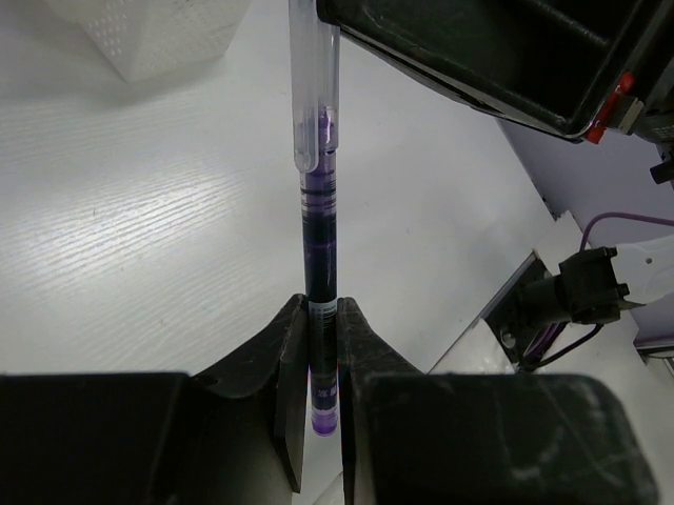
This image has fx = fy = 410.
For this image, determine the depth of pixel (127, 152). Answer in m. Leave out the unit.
0.336
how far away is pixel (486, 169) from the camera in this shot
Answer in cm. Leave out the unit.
66.1
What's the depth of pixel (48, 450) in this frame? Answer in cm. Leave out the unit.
3.1
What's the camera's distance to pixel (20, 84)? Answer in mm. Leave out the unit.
306
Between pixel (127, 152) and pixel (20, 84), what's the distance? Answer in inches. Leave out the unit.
3.3
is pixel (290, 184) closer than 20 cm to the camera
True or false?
False.
